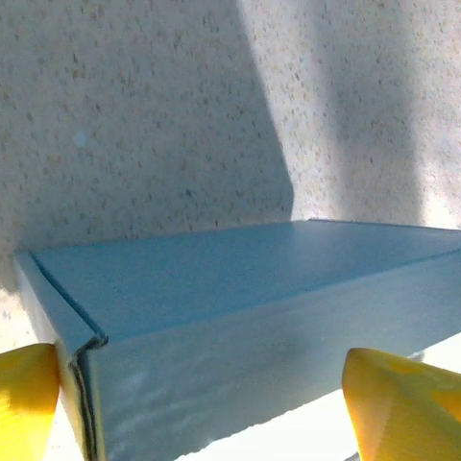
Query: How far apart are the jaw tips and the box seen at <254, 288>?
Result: From the end effector fingertips to the box seen at <254, 288> it is 28 mm.
